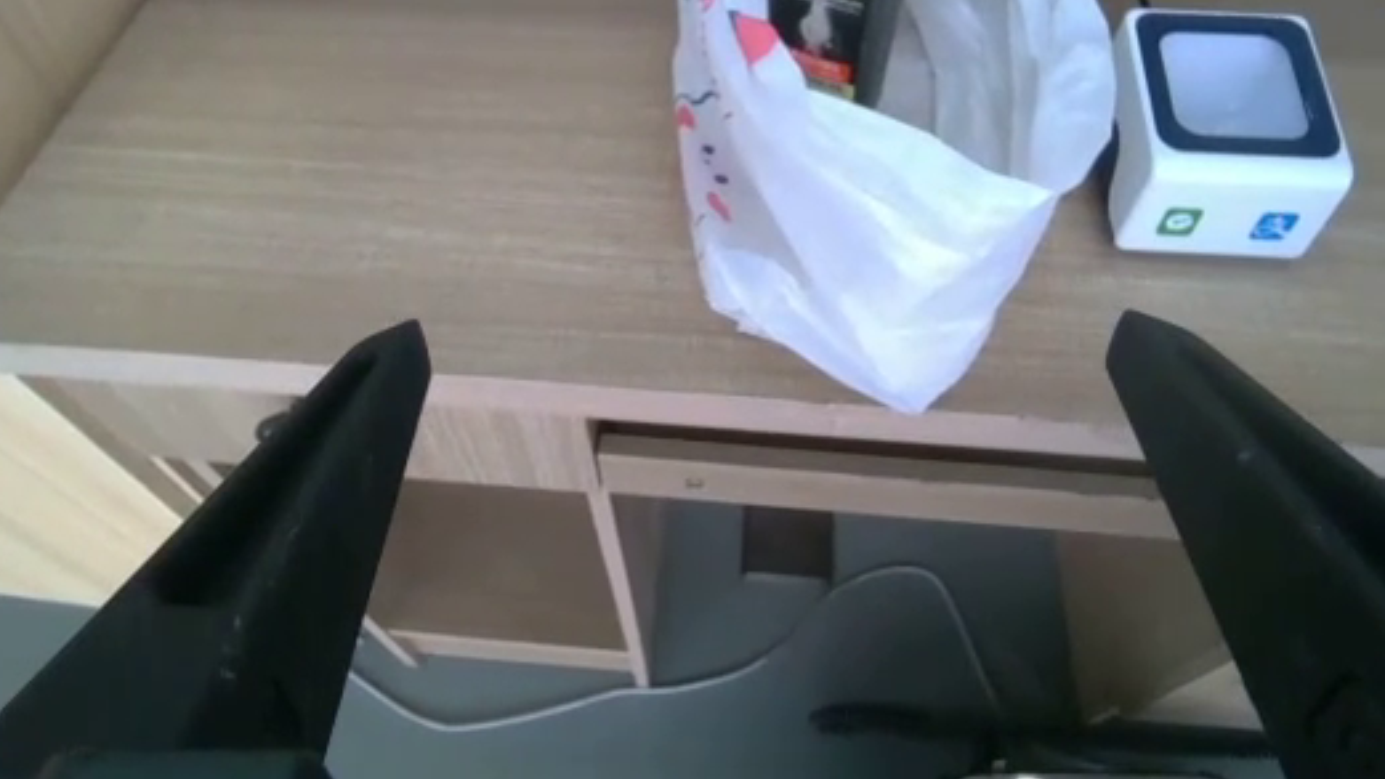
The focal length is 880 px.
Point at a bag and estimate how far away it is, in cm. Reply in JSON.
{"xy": [897, 158], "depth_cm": 28.6}
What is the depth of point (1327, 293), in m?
0.403
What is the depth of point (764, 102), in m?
0.319
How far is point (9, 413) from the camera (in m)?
0.545
